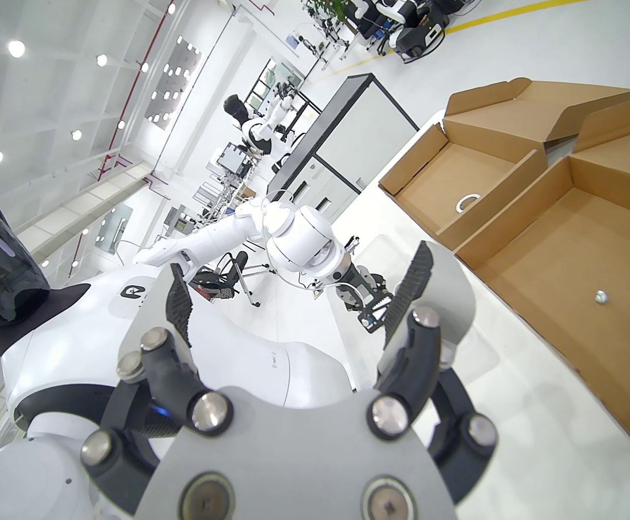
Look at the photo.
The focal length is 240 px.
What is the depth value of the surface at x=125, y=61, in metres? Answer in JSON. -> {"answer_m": 4.274}
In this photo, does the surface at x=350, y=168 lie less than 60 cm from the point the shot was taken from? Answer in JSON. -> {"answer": false}
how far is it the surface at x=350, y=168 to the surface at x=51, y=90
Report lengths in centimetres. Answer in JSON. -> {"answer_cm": 562.7}
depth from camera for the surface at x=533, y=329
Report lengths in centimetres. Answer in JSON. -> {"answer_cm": 32.3}
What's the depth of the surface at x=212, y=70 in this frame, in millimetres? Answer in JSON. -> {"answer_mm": 4753}
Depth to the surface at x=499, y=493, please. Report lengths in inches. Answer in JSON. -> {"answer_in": 10.8}
